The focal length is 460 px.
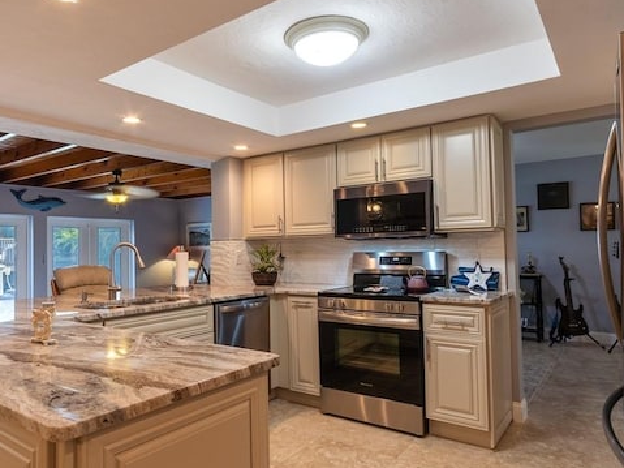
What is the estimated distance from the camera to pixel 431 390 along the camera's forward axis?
9.92ft

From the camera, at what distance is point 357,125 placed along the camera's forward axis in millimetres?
3272

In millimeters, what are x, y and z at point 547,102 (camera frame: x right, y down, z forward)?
(1454, -819, 2981)

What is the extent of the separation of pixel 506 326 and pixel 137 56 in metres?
2.87

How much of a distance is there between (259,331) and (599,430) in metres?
2.35

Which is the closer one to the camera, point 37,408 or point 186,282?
point 37,408

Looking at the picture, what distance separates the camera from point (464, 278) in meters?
3.41

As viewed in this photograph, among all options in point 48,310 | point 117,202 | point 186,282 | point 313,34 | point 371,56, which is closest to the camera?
point 48,310

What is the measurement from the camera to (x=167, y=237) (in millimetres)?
8167

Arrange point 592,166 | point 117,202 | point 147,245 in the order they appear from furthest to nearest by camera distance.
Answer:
1. point 147,245
2. point 592,166
3. point 117,202

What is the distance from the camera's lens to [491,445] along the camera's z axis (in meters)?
2.88

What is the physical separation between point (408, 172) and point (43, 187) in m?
5.44

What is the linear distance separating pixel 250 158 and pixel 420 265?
1835 millimetres

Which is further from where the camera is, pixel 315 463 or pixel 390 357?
pixel 390 357

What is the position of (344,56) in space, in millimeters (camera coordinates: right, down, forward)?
(156, -877, 2278)

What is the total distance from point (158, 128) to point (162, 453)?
257 cm

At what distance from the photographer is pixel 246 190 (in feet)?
14.2

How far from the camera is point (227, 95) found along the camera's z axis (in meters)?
3.05

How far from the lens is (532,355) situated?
5207mm

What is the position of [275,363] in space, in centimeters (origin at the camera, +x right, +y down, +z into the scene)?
(-12, 41, 145)

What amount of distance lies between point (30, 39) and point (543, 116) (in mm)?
3139

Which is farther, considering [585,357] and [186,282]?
[585,357]

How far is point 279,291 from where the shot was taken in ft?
12.1
